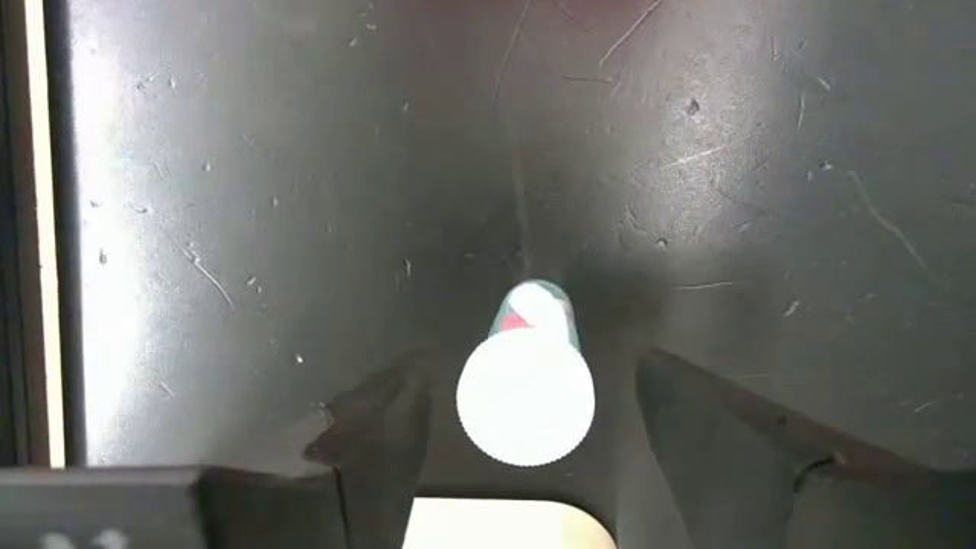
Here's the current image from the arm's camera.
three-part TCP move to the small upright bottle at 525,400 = left by 3 millimeters, down by 2 millimeters and back by 11 millimeters
